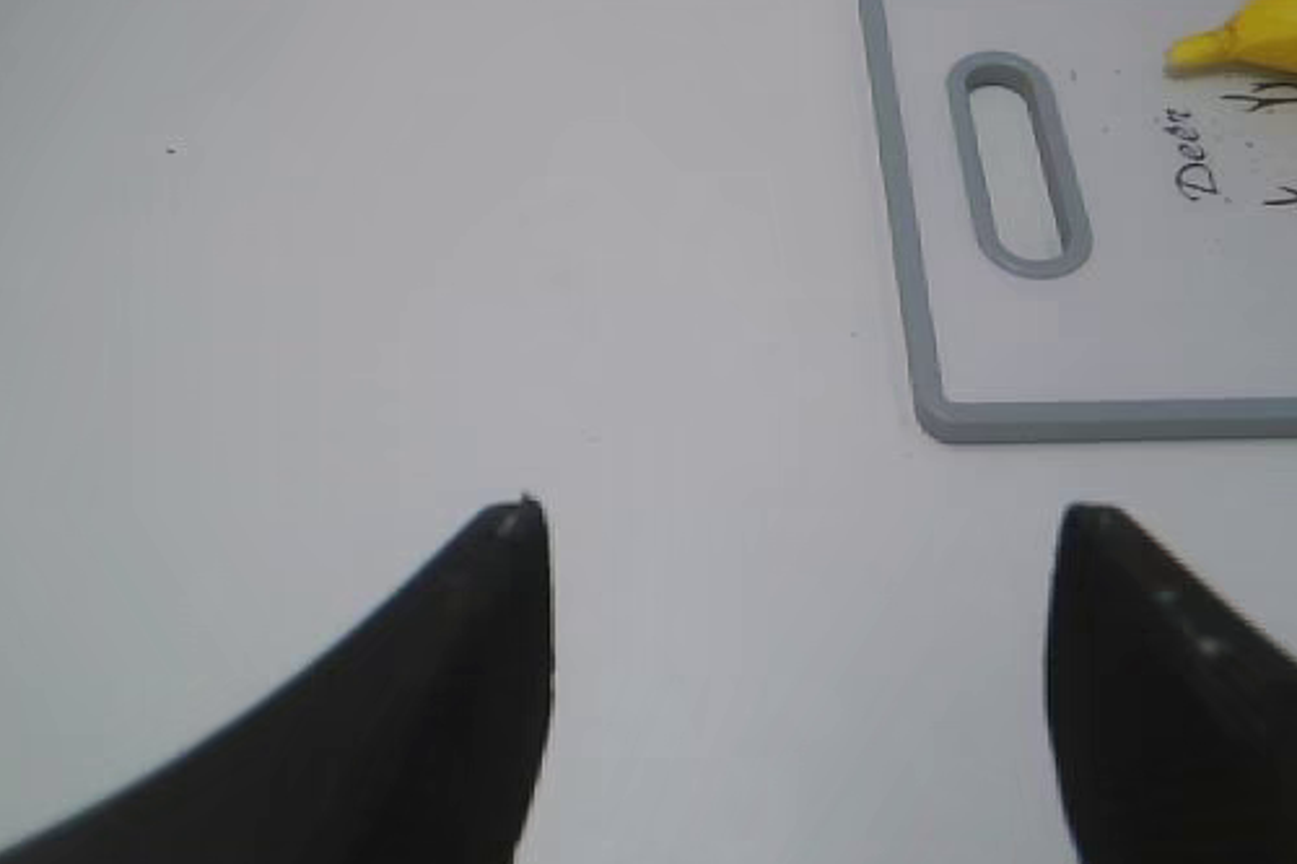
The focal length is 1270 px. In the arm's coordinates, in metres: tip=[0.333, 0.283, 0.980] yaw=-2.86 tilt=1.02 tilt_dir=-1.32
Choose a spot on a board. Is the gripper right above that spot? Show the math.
Board: pixel (911, 198)
Where the gripper would land: below the picture
Error right in the picture ≈ 0.055 m
Error up in the picture ≈ 0.243 m
Picture right, in the arm's axes = (cos(yaw), sin(yaw)) = (cos(-2.86), sin(-2.86)) = (-0.961, -0.278)
Picture up, in the arm's axes = (-sin(yaw), cos(yaw)) = (0.278, -0.961)
Move = error right · picture right + error up · picture up = 0.055 · (-0.961, -0.278) + 0.243 · (0.278, -0.961) = (0.015, -0.249) m
Target = tip + move = (0.333, 0.283) + (0.015, -0.249) = (0.348, 0.034) m
Distance to move = √(0.015² + (-0.249)²) = 0.249 m
Lined up (within 0.02 m)? 0.249 ≥ 0.02, so no
